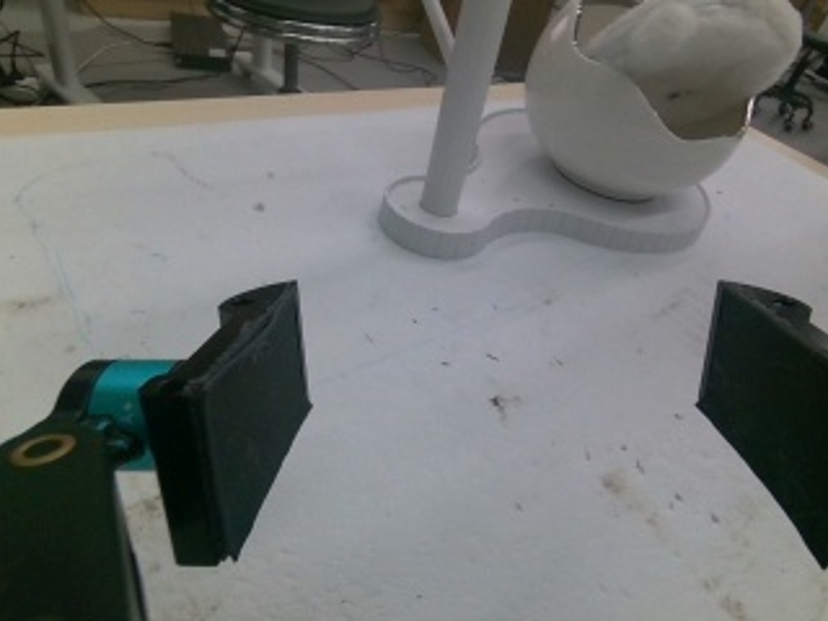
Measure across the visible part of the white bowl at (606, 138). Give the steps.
Real size ≈ 12.0 cm
Edge pixels: (537, 50), (706, 174)
Apparent size = √((706 − 537)² + (174 − 50)²) = 210 px
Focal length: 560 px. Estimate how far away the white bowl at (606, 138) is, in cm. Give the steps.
Distance from the camera = focal length × real size / apparent size = 560 × 12.0 / 210 = 32.0 cm
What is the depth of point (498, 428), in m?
0.21
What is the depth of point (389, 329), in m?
0.24
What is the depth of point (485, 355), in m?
0.24
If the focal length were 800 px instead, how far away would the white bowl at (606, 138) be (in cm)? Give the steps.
Distance from the camera = focal length × real size / apparent size = 800 × 12.0 / 210 = 45.7 cm
